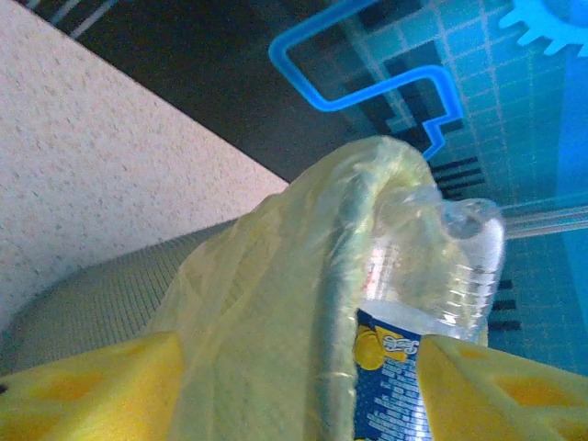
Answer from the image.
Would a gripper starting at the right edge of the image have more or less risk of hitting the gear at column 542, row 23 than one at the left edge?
more
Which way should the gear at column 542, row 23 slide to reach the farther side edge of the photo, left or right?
left
